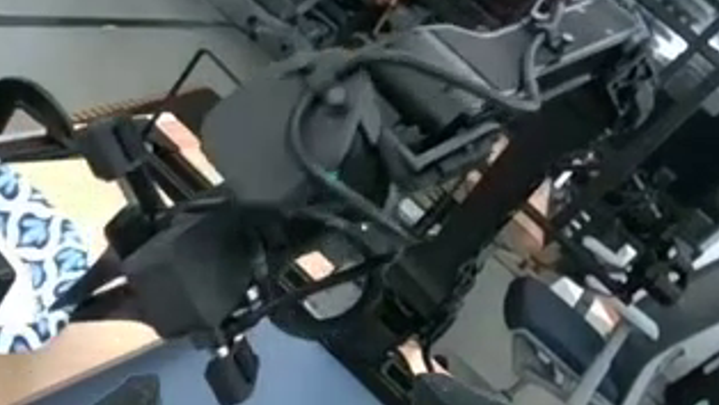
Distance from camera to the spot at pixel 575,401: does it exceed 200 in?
Nope.
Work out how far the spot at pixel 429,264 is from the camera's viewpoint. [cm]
75.8 cm.
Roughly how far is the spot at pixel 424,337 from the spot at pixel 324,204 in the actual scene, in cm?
46.1 cm.
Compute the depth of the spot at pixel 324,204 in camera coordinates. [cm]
35.8 cm.
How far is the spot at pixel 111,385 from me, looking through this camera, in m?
0.537 m.
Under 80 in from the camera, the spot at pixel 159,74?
Nope.
